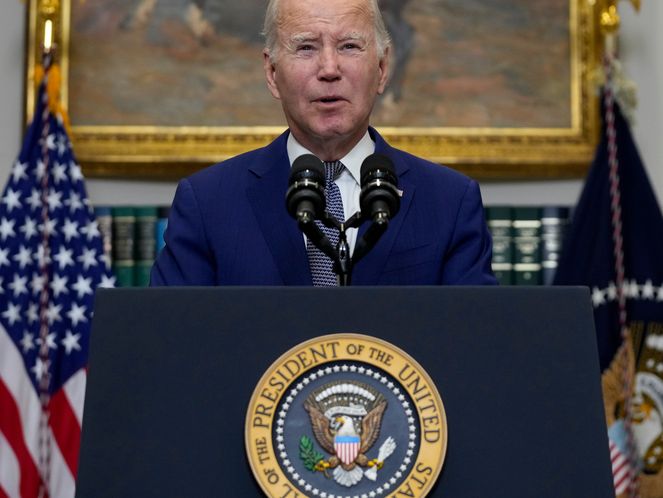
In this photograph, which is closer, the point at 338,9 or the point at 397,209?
the point at 397,209

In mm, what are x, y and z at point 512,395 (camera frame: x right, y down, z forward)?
(254, 205, 2483)

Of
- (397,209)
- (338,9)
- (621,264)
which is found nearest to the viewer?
(397,209)

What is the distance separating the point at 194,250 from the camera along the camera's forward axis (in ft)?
11.9

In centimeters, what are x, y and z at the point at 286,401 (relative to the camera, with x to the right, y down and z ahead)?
(-6, 21, 241)

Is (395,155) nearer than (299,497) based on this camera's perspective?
No

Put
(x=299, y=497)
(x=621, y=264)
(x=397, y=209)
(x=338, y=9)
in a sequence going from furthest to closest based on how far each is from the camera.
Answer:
(x=621, y=264)
(x=338, y=9)
(x=397, y=209)
(x=299, y=497)

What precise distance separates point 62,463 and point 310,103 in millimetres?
3890

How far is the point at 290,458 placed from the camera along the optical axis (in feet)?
7.79

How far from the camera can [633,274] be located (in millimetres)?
7633

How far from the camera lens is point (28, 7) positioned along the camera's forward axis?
8.28m

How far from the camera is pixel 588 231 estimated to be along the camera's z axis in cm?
768

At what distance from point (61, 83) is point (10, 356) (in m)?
1.32

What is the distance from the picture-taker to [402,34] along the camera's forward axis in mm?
8492

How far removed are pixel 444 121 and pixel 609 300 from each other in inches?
53.1

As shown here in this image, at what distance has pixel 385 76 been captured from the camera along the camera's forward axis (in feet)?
13.5

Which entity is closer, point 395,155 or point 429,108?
point 395,155

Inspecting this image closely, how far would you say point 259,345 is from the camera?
2471mm

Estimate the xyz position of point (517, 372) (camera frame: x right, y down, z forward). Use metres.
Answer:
(0.26, 0.17, 2.50)

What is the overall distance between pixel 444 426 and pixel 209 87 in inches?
240

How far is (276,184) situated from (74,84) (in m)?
4.67

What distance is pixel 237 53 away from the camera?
841 cm

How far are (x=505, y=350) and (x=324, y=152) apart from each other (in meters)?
1.46
